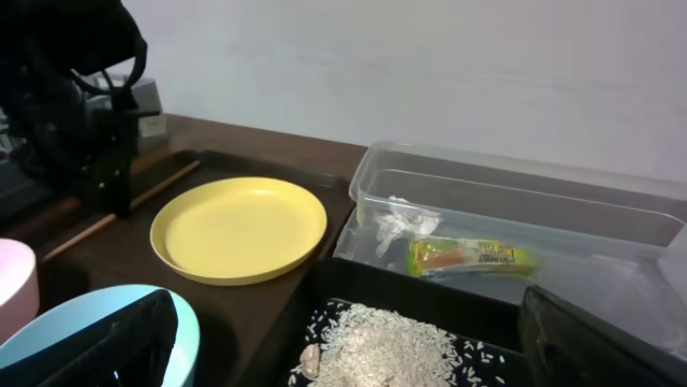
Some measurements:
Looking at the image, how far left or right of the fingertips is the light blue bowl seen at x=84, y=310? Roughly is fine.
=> left by 18cm
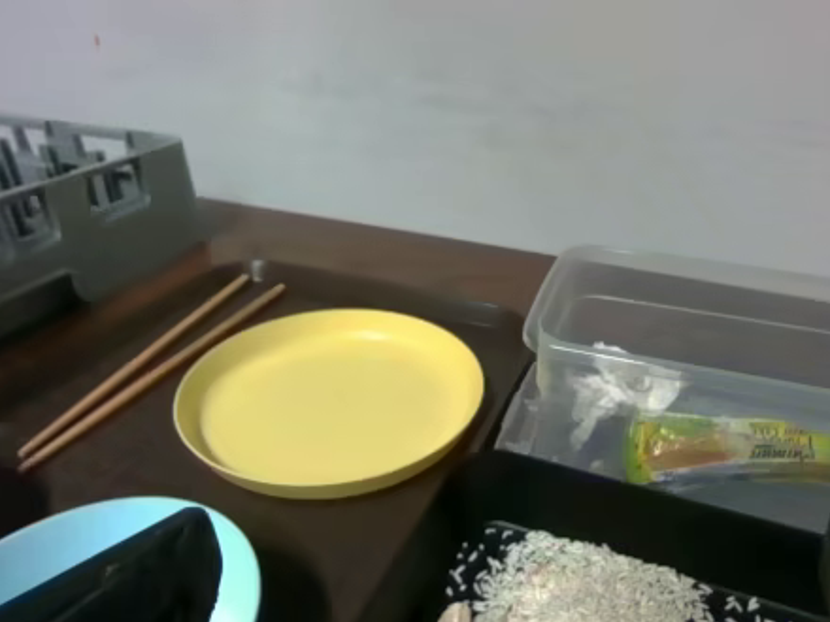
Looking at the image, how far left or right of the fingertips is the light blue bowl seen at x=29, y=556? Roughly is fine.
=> left by 19cm
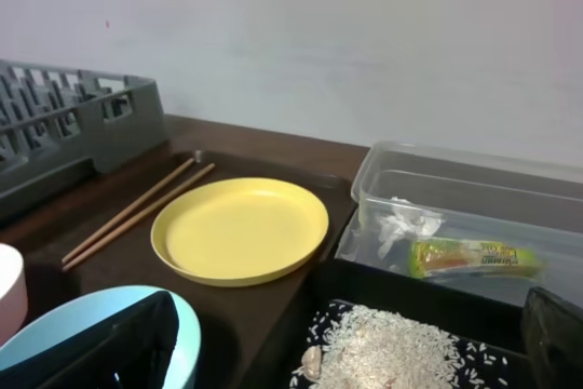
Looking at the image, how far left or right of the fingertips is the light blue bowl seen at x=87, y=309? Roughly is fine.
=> left by 18cm
